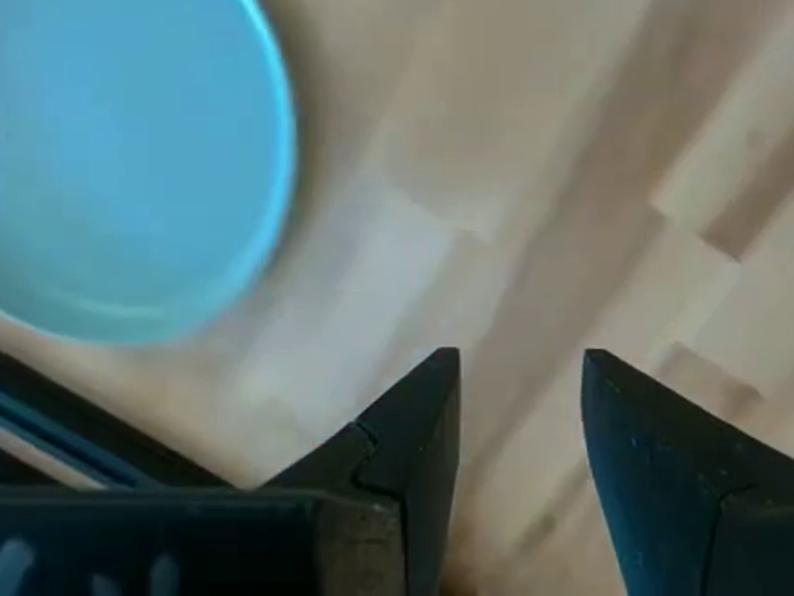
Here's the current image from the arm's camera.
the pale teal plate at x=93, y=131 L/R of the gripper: left
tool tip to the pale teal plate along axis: 15.1 cm
